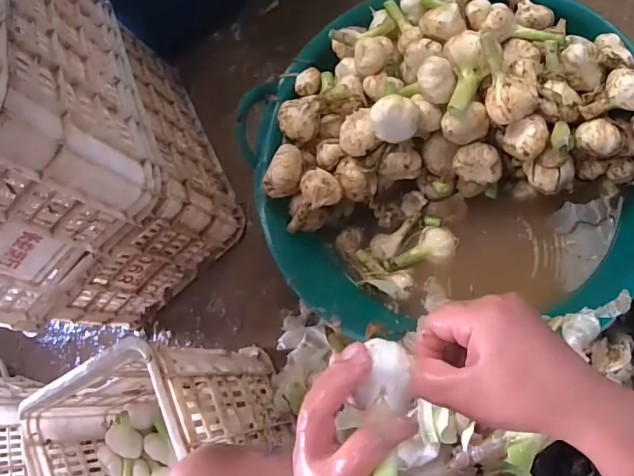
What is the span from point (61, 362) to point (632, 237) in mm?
1179

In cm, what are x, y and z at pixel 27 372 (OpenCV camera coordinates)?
(-78.9, 32.5, 107.2)

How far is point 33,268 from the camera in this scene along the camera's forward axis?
0.56 metres

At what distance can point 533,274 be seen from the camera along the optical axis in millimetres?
591

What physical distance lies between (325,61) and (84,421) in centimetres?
73.7

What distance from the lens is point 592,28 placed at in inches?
20.94

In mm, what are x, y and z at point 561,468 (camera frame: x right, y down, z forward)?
(155, 151, 257)

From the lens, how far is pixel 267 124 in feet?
2.30

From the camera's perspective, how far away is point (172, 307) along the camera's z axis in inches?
35.12

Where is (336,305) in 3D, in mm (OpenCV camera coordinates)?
(23, 80, 566)

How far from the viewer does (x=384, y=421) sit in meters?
0.25

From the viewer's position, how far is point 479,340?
0.795 ft

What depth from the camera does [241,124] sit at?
0.67 m

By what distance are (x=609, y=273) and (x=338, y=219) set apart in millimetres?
370

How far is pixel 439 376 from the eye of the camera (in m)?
0.25
